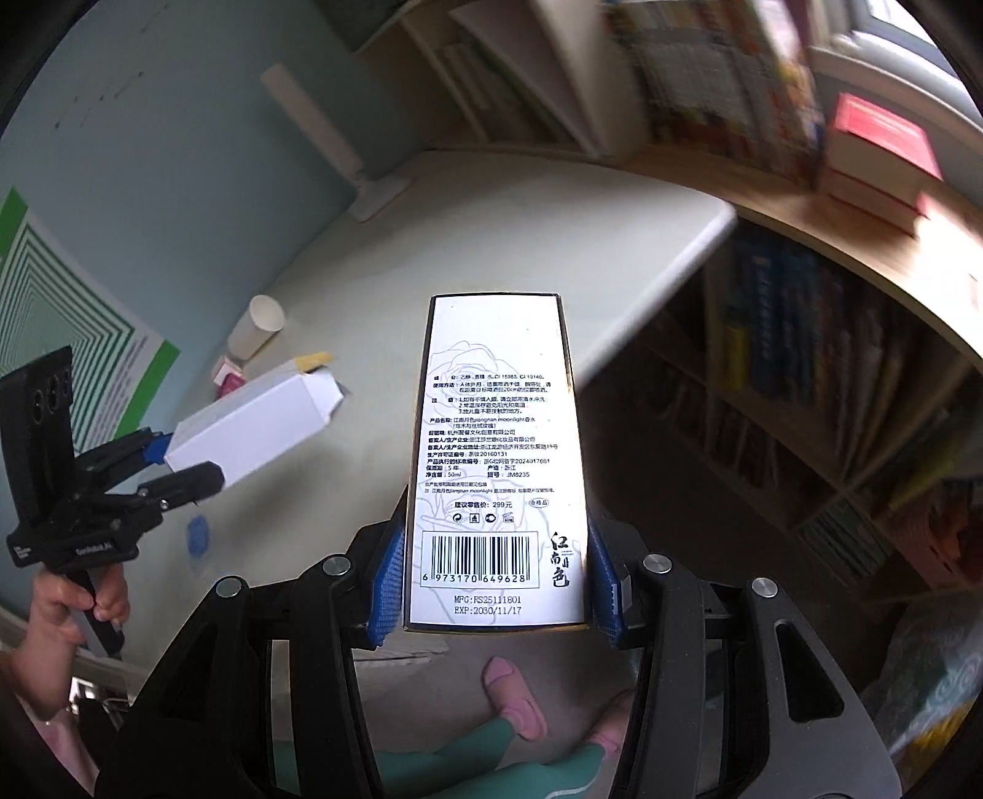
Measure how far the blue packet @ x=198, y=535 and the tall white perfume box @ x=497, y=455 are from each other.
Straight-line distance, the blue packet @ x=198, y=535 to the tall white perfume box @ x=497, y=455: 457 millimetres.

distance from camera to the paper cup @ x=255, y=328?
The paper cup @ x=255, y=328 appears at a camera distance of 451 millimetres.

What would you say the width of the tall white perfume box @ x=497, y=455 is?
The tall white perfume box @ x=497, y=455 is approximately 46 millimetres in width.

